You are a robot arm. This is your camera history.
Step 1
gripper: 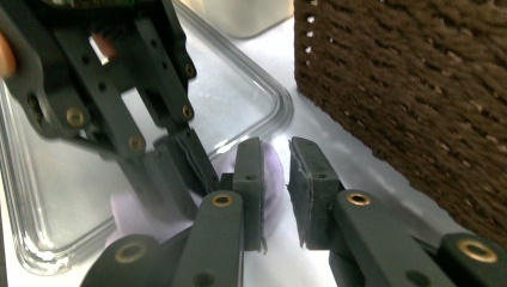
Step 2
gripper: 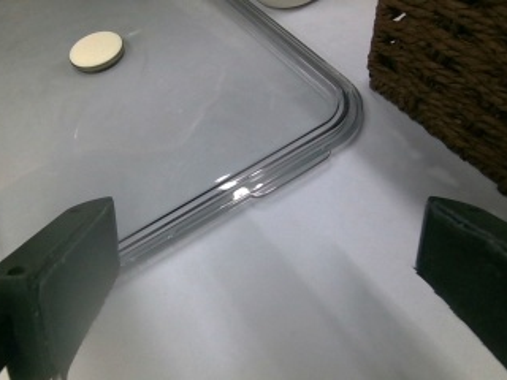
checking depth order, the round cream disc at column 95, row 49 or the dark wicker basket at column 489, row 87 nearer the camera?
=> The dark wicker basket.
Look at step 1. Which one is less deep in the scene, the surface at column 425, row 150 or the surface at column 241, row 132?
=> The surface at column 425, row 150.
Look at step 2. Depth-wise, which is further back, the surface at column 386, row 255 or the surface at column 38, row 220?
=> The surface at column 38, row 220.
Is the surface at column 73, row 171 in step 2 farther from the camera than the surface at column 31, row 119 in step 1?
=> Yes.
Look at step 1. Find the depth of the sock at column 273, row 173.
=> 15 centimeters.
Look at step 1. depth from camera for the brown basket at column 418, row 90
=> 12 centimeters.
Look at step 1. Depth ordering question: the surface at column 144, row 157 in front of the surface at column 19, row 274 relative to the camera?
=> Yes.
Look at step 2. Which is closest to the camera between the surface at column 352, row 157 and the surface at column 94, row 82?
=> The surface at column 352, row 157.
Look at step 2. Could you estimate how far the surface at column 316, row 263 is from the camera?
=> 14 centimeters.
